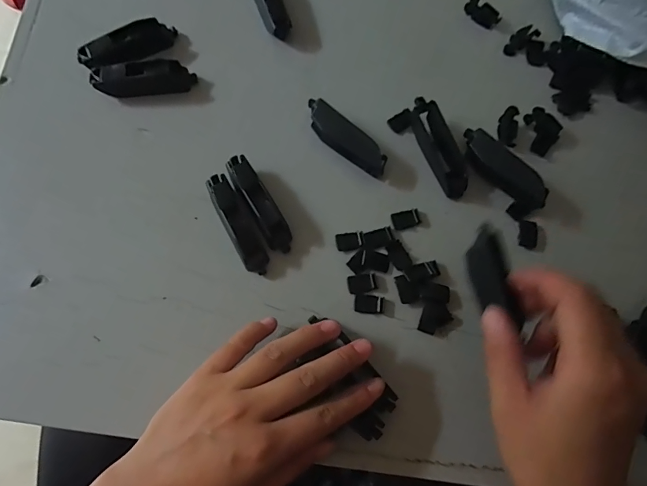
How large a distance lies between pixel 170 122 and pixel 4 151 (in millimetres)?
121

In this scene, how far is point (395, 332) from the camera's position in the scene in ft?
0.925

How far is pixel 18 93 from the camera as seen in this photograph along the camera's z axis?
0.316 meters

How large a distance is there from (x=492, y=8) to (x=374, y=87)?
11.8 cm

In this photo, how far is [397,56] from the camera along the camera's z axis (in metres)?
0.352

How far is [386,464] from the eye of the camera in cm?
25.7

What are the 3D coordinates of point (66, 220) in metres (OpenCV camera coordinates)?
(-0.183, -0.015, 0.286)

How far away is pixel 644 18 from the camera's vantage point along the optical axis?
1.060 ft

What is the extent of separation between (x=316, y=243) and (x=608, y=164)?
0.754 ft

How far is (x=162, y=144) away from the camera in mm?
314

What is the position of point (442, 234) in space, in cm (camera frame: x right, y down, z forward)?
(8.5, -0.5, 30.8)

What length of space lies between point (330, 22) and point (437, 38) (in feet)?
0.284

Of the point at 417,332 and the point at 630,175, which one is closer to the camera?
the point at 417,332

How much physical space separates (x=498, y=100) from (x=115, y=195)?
301 millimetres

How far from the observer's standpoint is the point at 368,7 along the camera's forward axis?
365 mm

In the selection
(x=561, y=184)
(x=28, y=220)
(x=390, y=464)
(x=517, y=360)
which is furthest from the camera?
(x=561, y=184)

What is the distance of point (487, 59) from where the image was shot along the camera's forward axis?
14.14 inches

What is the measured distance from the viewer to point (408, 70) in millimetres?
349

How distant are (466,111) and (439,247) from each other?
11.3 cm

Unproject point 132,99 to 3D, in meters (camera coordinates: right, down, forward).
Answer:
(-0.147, -0.108, 0.321)

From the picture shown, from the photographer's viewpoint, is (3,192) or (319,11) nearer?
(3,192)

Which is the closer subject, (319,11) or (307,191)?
(307,191)

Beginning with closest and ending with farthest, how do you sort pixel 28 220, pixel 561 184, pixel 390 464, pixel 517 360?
1. pixel 517 360
2. pixel 390 464
3. pixel 28 220
4. pixel 561 184
